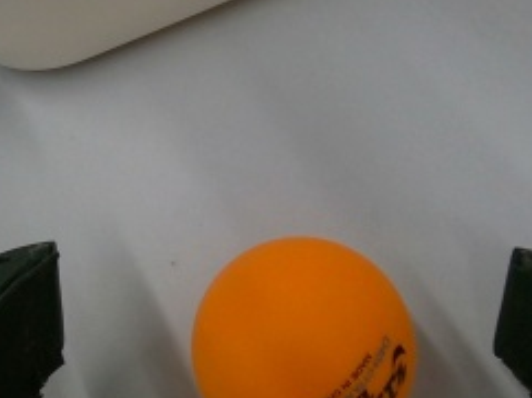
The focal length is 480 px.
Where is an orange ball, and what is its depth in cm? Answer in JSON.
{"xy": [304, 350], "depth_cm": 7.1}
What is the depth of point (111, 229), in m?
0.13
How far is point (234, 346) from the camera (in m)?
0.08
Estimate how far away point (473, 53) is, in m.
0.15
